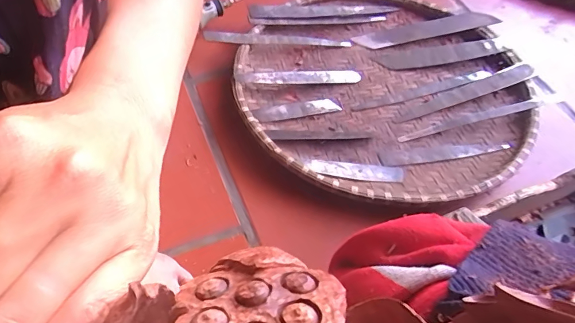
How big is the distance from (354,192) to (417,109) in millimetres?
157

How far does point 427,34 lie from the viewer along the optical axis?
0.60 metres

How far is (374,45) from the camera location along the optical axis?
0.59 metres

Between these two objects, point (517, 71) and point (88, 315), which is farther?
point (517, 71)

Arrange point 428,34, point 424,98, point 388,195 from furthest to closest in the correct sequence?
point 428,34, point 424,98, point 388,195

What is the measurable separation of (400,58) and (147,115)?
448 millimetres

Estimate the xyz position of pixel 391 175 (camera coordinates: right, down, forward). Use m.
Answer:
(0.107, 0.016, 0.475)

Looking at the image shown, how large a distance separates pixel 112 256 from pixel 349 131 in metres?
0.41

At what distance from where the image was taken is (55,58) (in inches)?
6.50

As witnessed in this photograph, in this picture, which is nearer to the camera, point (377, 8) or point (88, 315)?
point (88, 315)

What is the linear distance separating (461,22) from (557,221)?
12.04 inches

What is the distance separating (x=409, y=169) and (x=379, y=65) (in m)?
0.16

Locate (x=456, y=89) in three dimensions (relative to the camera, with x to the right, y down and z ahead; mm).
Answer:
(196, -85, 546)

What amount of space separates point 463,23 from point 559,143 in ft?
0.62

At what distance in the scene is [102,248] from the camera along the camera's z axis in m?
0.12

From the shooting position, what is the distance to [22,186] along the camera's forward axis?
0.339ft

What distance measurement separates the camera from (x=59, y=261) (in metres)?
0.11

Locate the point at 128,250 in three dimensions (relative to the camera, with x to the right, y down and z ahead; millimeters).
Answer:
(-50, 28, 124)

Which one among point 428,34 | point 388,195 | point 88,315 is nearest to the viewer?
point 88,315

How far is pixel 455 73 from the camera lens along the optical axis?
56.6cm

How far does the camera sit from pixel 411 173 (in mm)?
484

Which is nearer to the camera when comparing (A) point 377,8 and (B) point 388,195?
(B) point 388,195

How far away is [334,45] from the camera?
58.5 cm
